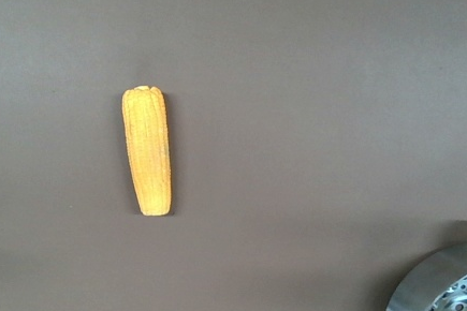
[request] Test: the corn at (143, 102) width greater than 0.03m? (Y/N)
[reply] Y
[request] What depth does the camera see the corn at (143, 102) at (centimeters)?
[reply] The camera is 47.4cm from the corn at (143, 102).
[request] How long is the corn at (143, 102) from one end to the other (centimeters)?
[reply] It comes to about 15.5cm.
